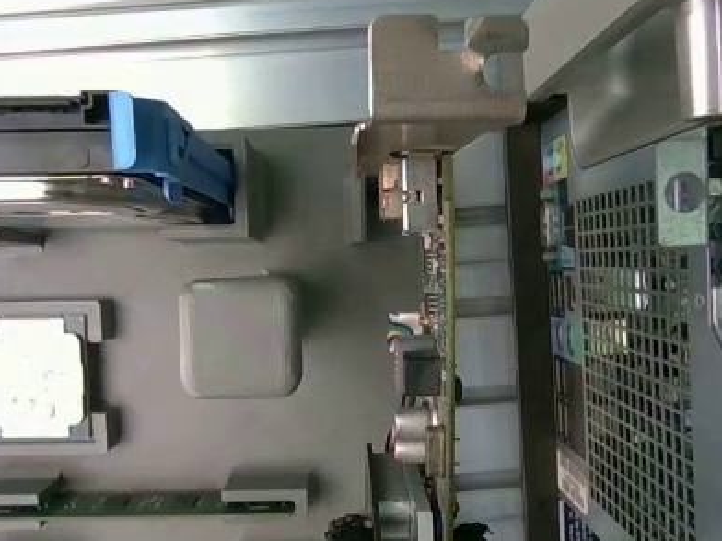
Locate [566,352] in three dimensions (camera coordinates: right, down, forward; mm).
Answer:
(82, 33, 288)

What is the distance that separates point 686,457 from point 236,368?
0.118m

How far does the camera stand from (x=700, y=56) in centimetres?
16.1

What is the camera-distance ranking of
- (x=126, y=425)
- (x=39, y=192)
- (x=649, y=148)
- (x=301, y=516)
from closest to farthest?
(x=39, y=192)
(x=649, y=148)
(x=301, y=516)
(x=126, y=425)

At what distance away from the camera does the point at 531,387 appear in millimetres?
304

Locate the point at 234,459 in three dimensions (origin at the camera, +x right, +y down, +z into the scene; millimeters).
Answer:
(-56, 84, 316)

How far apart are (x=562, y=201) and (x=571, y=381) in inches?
2.77

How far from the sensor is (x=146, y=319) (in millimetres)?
314

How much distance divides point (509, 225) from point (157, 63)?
0.165 metres

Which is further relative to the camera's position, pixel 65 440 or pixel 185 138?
pixel 65 440

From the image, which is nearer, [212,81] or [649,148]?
[649,148]

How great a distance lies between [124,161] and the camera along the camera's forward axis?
0.155 metres

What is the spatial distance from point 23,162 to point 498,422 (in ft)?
0.748

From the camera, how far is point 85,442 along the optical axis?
11.93 inches

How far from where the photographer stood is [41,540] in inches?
12.35

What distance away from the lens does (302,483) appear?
11.86 inches

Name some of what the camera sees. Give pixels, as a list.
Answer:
- gpu (430, 345)

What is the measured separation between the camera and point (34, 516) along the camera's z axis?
28.9cm
